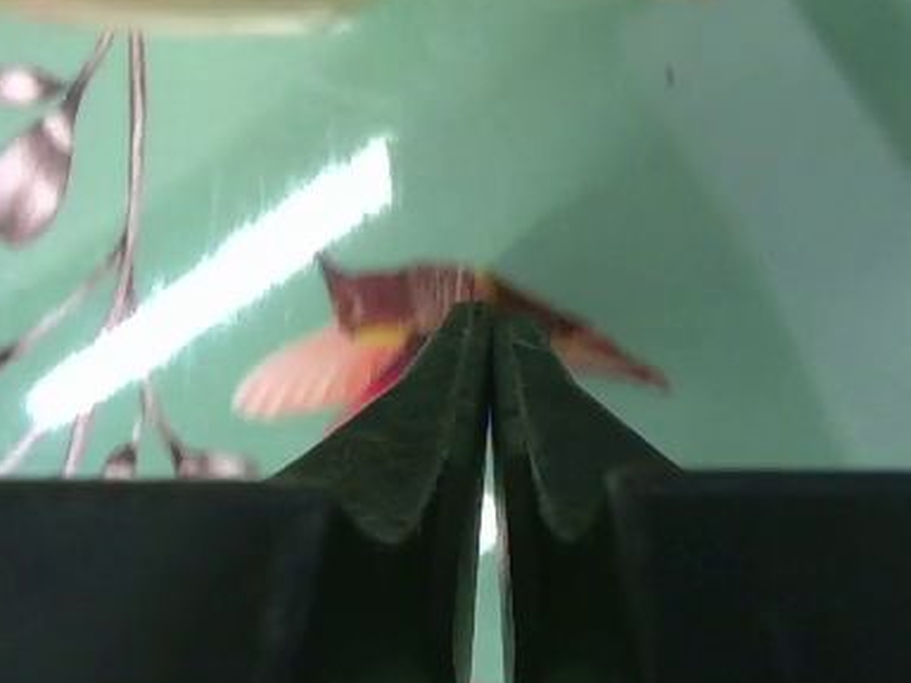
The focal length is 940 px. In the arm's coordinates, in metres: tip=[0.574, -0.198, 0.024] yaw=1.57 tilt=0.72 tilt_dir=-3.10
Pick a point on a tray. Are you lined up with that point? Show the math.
Tray: pixel (869, 117)
Going straight down, the gripper lands at: (491, 317)
Gap right in the picture ~ 0.060 m
Gap up in the picture ~ 0.033 m
Picture right, in the arm's axes = (cos(yaw), sin(yaw)) = (cos(1.57), sin(1.57)) = (0.001, 1.000)
Picture up, in the arm's axes = (-sin(yaw), cos(yaw)) = (-1.000, 0.001)
Move = gap right * picture right + gap up * picture up = 0.060 * (0.001, 1.000) + 0.033 * (-1.000, 0.001) = (-0.033, 0.060) m
New position = tip + move = (0.574, -0.198) + (-0.033, 0.060) = (0.541, -0.138) m
Length of the move = sqrt((-0.033)**2 + 0.060**2) = 0.068 m
Lined up (within 0.02 m)? 0.068 >= 0.02, so no
